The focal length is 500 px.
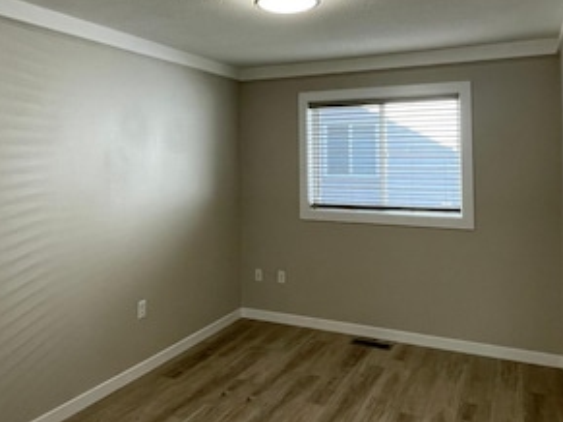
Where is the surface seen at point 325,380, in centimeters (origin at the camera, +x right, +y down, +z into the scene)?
(29, 110, 357)

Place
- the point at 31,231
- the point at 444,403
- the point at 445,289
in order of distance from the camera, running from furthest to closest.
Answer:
the point at 445,289, the point at 444,403, the point at 31,231

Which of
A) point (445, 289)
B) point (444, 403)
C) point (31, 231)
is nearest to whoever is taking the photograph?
point (31, 231)

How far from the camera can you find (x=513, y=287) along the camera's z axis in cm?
385

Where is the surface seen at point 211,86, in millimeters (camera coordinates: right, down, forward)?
(-616, -1116, 4281)

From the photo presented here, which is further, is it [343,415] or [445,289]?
[445,289]

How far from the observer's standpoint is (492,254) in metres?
3.90

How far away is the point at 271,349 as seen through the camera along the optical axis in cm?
412

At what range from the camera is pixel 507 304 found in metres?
3.88

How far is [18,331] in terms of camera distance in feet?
8.98

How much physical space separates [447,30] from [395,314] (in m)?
2.27

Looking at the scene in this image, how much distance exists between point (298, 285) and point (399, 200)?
3.86 feet

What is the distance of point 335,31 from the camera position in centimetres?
321

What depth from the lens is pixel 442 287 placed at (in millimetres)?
4086

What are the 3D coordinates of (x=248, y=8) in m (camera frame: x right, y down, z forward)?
(-0.18, -1.14, 2.66)

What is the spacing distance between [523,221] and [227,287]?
2.49 metres

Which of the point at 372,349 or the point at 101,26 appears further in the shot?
the point at 372,349

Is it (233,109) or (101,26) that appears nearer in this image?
(101,26)

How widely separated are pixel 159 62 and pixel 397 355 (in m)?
2.84

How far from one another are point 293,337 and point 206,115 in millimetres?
2004

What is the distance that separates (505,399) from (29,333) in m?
2.83

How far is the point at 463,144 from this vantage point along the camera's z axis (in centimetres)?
389

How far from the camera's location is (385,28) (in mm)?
3157
